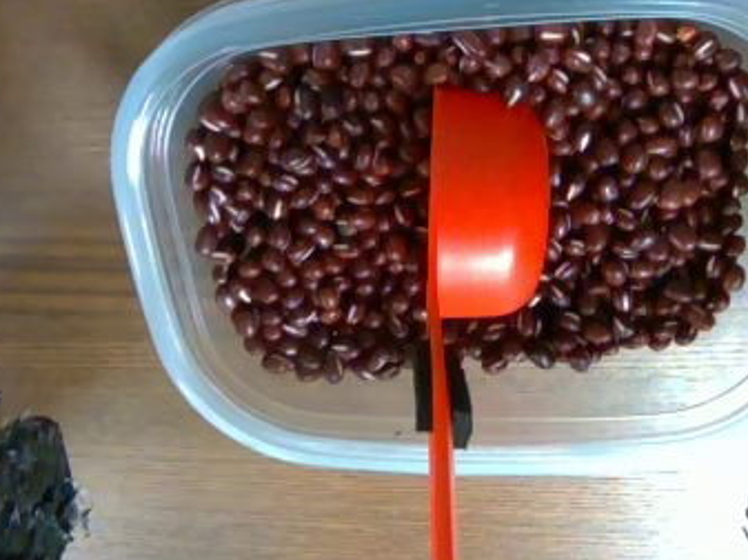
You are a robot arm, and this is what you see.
### If the gripper wants to line up with the red scoop at pixel (482,223), which way should it move laterally?
Right

### Is the reddish-brown beans at pixel (318,223) past the 6 centimetres mark from the gripper's fingertips when measured in a straight line?
Yes

